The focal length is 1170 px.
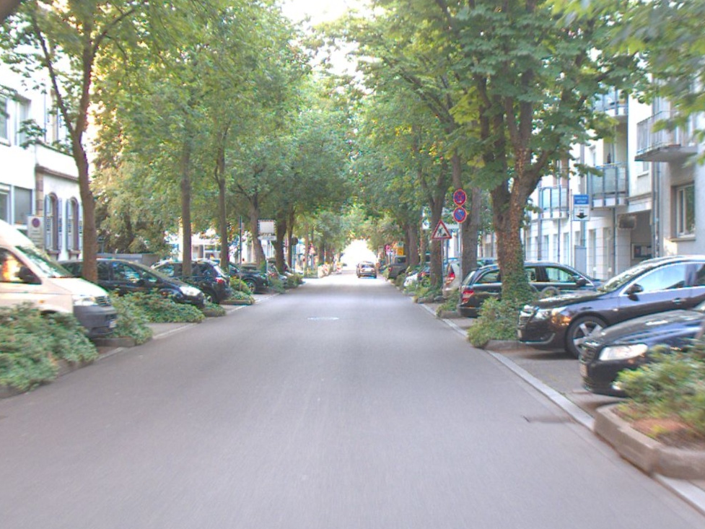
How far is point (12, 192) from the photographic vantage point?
122 feet

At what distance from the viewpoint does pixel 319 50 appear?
32209 mm

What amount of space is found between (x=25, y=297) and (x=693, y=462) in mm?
14206

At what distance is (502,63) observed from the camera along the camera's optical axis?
66.8 ft

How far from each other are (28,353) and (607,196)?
89.7ft

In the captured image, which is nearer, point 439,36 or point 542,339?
point 542,339

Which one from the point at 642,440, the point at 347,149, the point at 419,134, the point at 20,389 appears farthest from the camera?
the point at 347,149

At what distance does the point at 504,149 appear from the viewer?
21.8m

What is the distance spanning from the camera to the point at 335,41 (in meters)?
30.5

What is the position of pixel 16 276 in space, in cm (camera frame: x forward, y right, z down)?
(2006, -571, 20)

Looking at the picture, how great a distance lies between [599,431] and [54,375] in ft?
26.5

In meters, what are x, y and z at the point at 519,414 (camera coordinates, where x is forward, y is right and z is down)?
(12.01, 1.73, 1.48)

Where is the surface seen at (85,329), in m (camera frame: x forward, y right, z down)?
(18.95, -4.31, 1.00)

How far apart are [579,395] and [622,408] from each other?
102 inches

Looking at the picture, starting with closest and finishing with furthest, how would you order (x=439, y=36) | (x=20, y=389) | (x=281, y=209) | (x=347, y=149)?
(x=20, y=389), (x=439, y=36), (x=347, y=149), (x=281, y=209)

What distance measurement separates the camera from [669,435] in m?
8.98

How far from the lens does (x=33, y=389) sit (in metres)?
15.2

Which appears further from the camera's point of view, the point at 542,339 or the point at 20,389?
the point at 542,339

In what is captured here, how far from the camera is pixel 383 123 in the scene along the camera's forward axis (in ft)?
133

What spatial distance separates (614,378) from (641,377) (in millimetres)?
1536

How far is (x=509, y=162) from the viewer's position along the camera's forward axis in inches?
896

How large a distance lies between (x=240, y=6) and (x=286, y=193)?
4615cm

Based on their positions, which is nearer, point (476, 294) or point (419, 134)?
point (476, 294)
